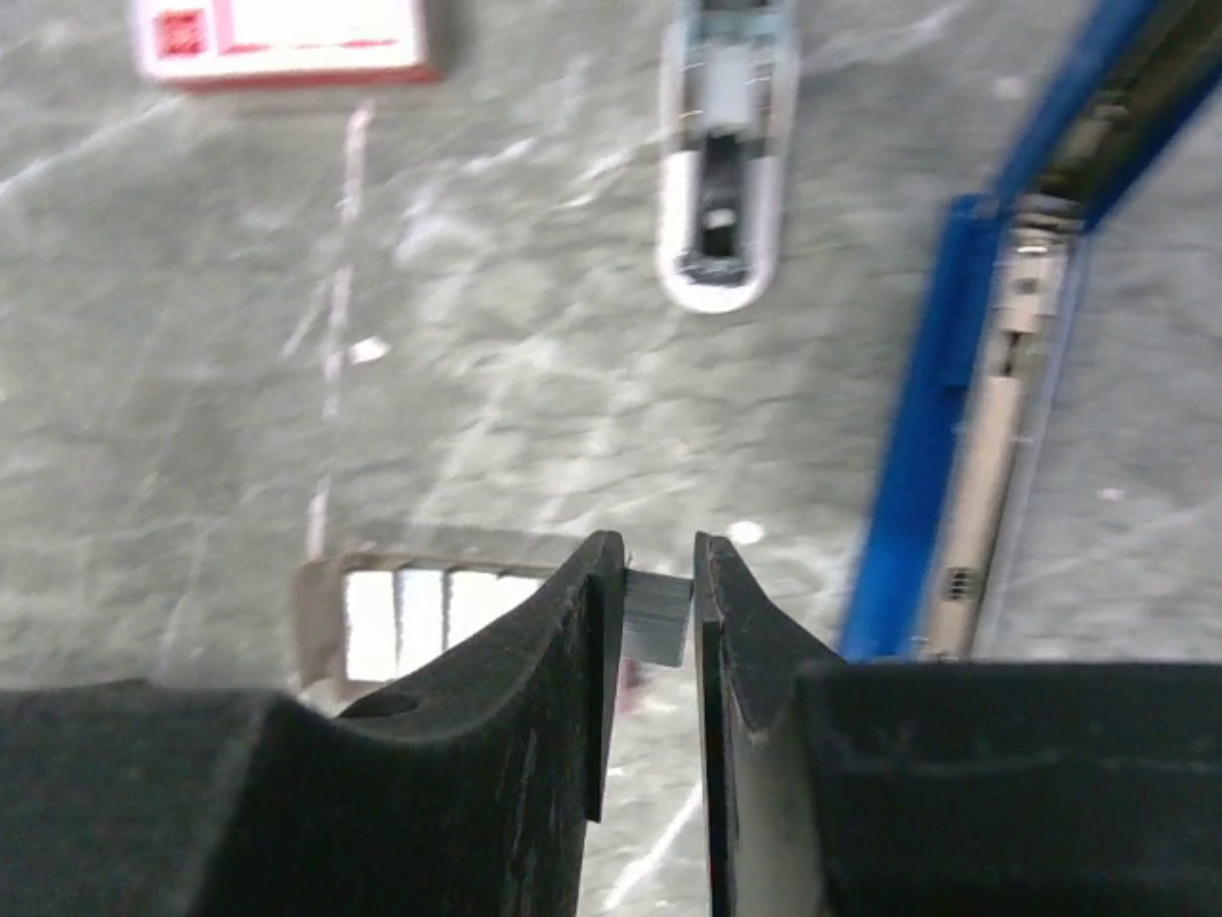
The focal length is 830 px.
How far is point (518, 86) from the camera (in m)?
0.210
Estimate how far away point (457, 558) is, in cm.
22.9
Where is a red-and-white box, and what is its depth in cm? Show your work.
Location: (212, 42)
Edge pixels: (136, 44), (432, 44)
Span in the image = 432 - 136 = 296 px
True span: about 7.1 cm
Depth = focal length * true span / span in the image = 830 * 7.1 / 296 = 19.9 cm
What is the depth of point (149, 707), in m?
0.034
